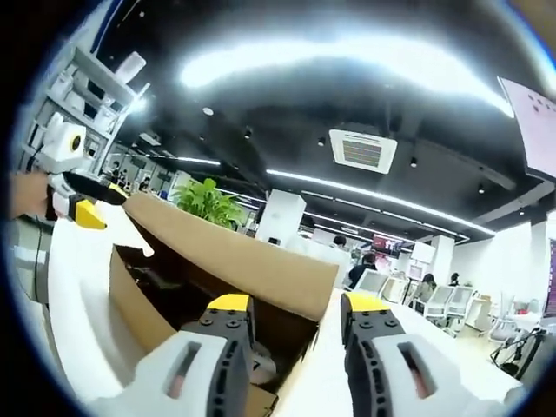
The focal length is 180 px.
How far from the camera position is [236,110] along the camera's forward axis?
8.657 ft

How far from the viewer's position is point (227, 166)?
4.834 metres

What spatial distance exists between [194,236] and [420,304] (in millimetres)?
3172

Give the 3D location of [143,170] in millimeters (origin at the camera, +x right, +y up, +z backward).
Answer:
(-4854, 1339, -4379)

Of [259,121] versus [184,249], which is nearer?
[184,249]

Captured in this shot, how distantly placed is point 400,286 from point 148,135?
8.479 meters

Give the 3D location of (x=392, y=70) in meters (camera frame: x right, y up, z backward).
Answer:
(1.046, 1.477, -1.260)

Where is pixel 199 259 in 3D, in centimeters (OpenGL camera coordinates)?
(-6.7, -3.4, -11.6)

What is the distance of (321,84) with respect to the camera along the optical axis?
70.79 inches

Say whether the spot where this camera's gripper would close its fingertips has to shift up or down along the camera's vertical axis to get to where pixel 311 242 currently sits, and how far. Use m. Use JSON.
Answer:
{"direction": "down", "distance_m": 0.164}

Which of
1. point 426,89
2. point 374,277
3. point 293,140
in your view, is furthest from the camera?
point 293,140

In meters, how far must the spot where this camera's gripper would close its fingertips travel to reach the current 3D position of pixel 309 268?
0.027

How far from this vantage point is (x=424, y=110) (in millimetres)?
1517

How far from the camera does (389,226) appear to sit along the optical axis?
476.1cm

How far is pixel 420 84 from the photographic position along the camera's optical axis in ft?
4.048

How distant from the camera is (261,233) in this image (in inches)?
197.19

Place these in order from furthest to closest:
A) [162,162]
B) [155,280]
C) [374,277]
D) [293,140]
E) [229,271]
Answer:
[162,162] → [293,140] → [374,277] → [155,280] → [229,271]

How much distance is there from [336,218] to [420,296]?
10.441ft

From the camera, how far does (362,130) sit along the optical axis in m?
2.310

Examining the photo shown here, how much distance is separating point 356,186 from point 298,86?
258.7 centimetres

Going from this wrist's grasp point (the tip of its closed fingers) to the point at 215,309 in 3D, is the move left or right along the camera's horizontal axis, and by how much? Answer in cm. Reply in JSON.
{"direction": "left", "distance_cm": 5.1}

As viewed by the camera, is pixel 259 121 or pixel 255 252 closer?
pixel 255 252

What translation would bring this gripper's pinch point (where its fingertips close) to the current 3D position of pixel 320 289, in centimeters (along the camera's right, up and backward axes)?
(0.5, 1.0, 3.0)

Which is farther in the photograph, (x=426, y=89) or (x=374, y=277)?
(x=374, y=277)

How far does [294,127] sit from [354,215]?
3050 millimetres

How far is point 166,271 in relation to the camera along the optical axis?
0.863 ft

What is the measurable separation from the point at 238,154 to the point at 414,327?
4414mm
